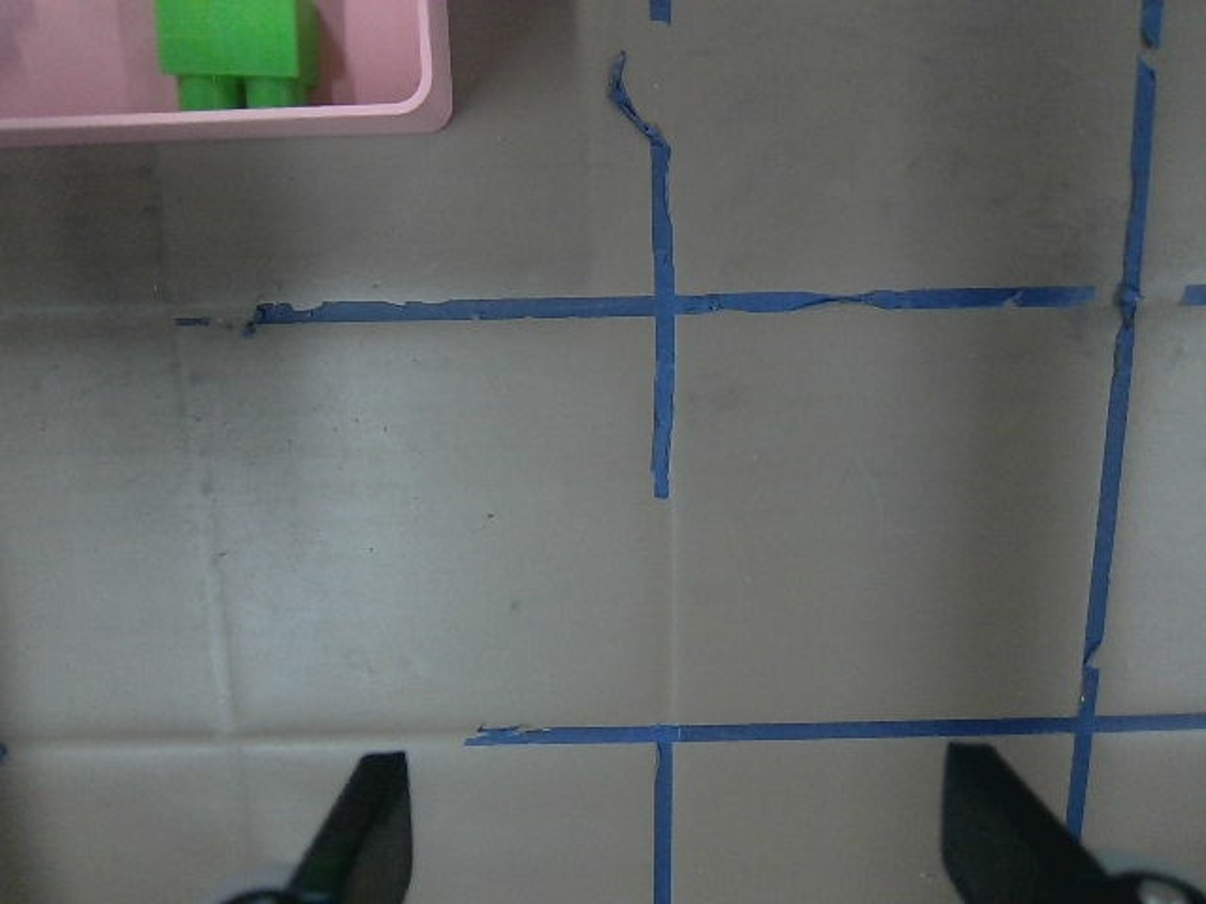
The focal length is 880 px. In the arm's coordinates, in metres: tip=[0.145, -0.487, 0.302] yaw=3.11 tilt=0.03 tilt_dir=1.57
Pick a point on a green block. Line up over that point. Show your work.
Green block: at (228, 53)
Where the gripper would land: (630, 480)
Offset right in the image ~ -0.178 m
Offset up in the image ~ 0.207 m
Image right, in the arm's axes = (cos(yaw), sin(yaw)) = (cos(3.11), sin(3.11)) = (-1.000, 0.032)
Image up, in the arm's axes = (-sin(yaw), cos(yaw)) = (-0.032, -1.000)
Move = offset right * image right + offset up * image up = -0.178 * (-1.000, 0.032) + 0.207 * (-0.032, -1.000) = (0.171, -0.213) m
Target = tip + move = (0.145, -0.487) + (0.171, -0.213) = (0.316, -0.700) m
Length of the move = sqrt(0.171**2 + (-0.213)**2) = 0.273 m
Lined up to begin with (within 0.02 m)? 0.273 >= 0.02, so no
